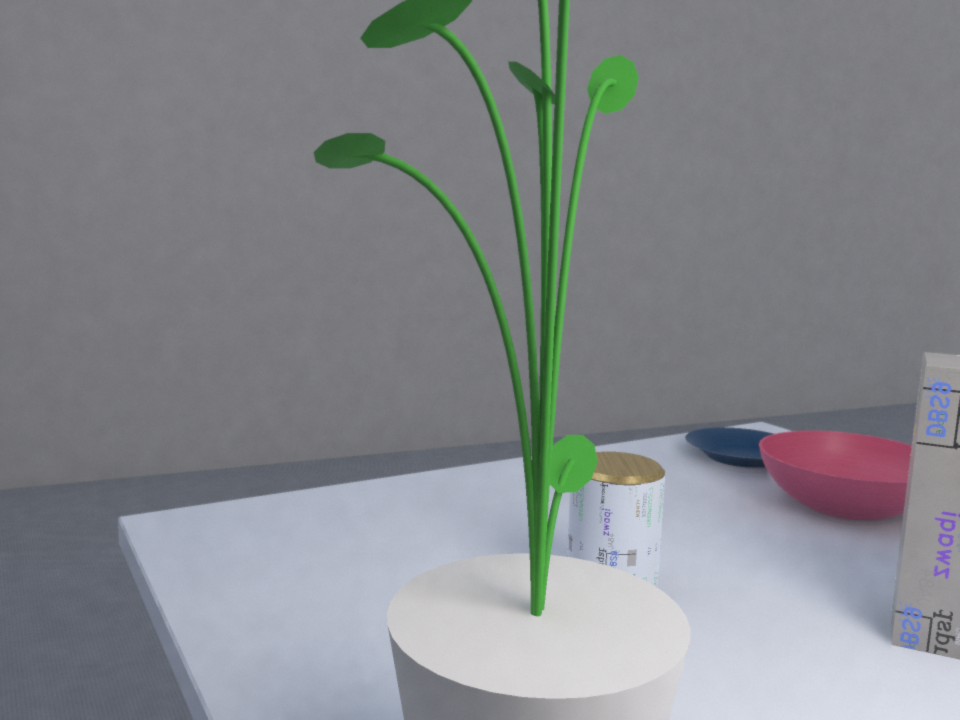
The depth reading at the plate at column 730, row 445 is 1.143 m.
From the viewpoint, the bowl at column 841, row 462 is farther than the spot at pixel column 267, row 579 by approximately 0.280 m.
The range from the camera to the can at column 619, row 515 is 0.664 m.
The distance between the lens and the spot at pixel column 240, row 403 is 3.554 m.
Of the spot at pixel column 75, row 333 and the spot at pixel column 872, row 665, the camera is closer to the spot at pixel column 872, row 665.
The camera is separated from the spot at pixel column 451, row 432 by 3.956 m.
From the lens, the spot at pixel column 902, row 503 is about 0.850 m away.
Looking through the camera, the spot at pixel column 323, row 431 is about 3.715 m away.
